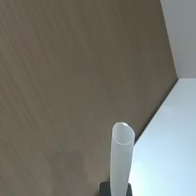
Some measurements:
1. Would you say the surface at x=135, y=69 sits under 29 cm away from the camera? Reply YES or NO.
NO.
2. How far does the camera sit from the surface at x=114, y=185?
Approx. 14.3 cm.
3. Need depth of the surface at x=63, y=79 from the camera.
Approx. 45.5 cm.
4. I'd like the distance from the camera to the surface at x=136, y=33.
Approx. 63.7 cm.
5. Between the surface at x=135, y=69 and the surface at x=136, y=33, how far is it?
Approx. 7.2 cm.
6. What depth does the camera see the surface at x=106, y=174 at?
Approx. 55.6 cm.
